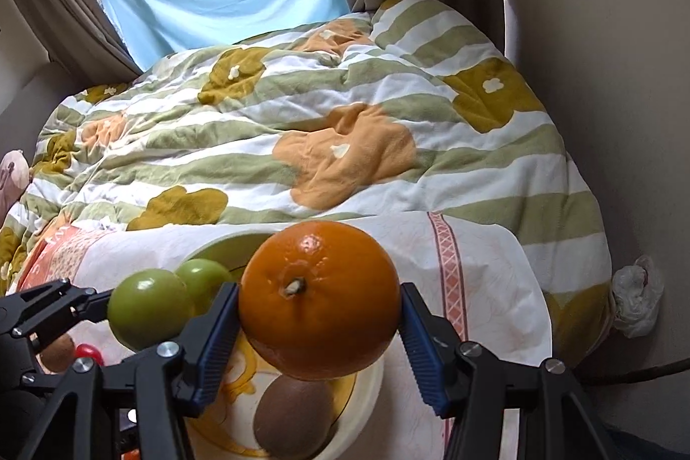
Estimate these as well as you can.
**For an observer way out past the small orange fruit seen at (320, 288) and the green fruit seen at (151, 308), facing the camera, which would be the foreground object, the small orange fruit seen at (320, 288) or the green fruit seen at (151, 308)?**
the green fruit

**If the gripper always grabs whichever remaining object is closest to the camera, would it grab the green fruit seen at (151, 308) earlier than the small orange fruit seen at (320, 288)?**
no

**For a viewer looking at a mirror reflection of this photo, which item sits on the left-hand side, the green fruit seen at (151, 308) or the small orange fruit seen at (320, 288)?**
the small orange fruit

